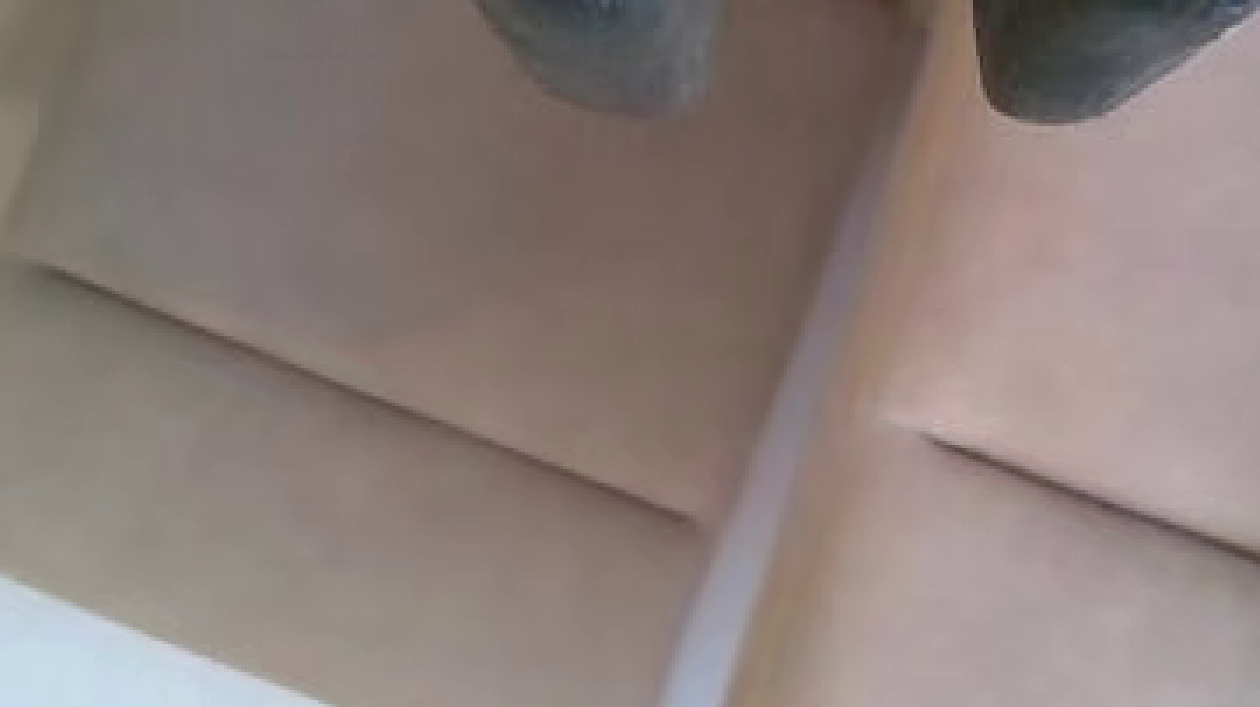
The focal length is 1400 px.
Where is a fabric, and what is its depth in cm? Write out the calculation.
Pixel: (302, 530)
Edge pixels: (243, 665), (348, 394)
Size in the image = √((348 - 243)² + (665 - 394)²) = 291 px
Actual size ≈ 19.6 cm
Depth = focal length · actual size / size in the image = 1400 · 19.6 / 291 = 94.3 cm
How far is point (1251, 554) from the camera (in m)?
0.659
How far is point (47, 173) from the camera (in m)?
0.976
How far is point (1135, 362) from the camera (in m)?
0.653
